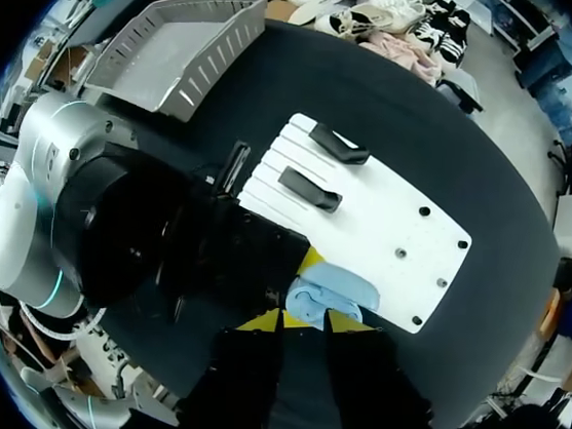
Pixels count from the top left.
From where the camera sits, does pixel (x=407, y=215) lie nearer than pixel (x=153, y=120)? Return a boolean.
True

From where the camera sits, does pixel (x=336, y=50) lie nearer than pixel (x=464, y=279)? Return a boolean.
False

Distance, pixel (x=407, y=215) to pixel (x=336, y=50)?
27 cm.

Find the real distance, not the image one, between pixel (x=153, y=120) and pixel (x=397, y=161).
38 cm.

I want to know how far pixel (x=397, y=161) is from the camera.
24 cm.

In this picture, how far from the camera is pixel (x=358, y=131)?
25 cm.

